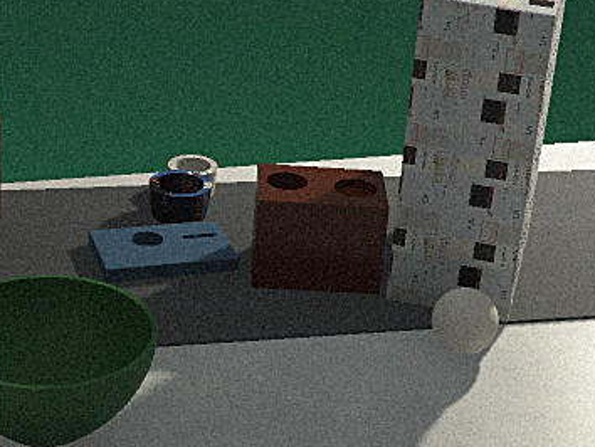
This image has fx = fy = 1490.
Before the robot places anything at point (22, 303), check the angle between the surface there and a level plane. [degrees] 76
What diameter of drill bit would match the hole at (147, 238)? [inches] 0.8
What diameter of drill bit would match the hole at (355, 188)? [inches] 1.1
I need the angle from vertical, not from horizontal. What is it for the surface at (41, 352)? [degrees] 38
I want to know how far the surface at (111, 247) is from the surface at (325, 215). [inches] 5.4
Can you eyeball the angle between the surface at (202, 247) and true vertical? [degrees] 89
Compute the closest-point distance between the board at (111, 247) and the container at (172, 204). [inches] 0.4
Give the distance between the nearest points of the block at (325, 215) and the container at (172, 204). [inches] 1.7
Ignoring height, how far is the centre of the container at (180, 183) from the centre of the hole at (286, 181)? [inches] 3.7
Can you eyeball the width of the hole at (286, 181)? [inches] 1.0
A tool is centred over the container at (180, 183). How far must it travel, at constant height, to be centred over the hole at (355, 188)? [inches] 5.1
